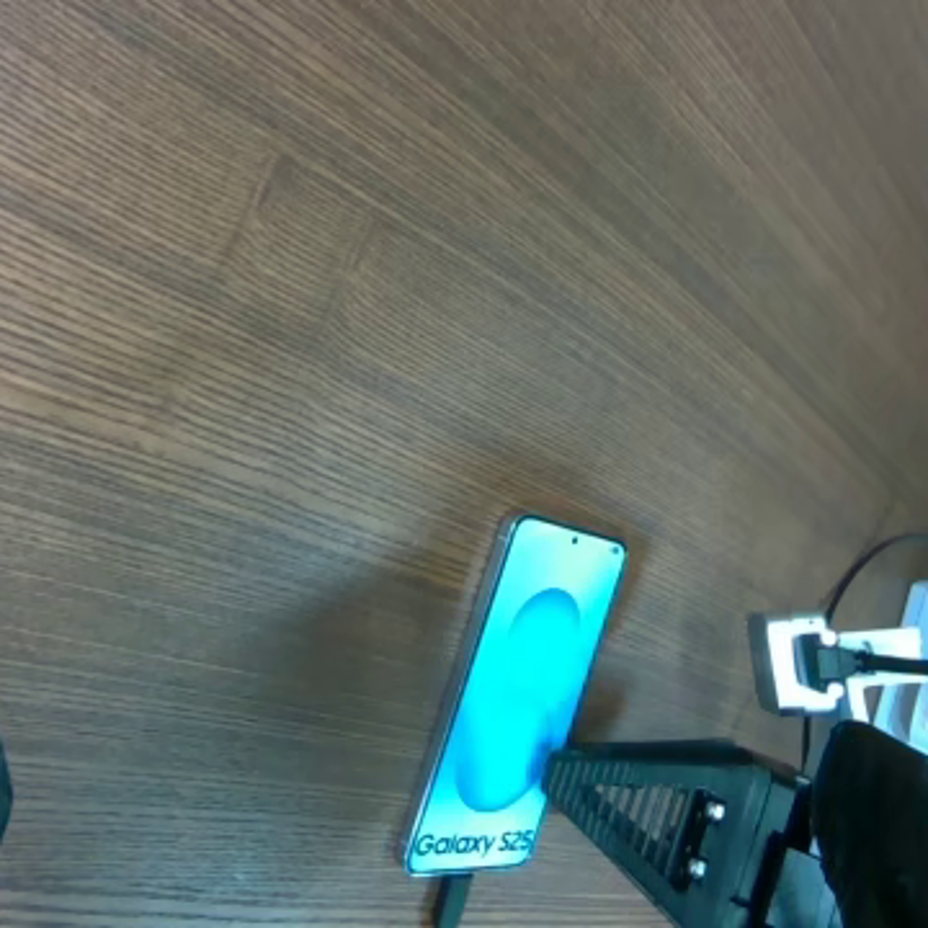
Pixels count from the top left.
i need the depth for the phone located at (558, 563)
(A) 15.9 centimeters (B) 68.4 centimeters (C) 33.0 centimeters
C

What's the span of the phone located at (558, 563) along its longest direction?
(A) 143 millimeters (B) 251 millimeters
A

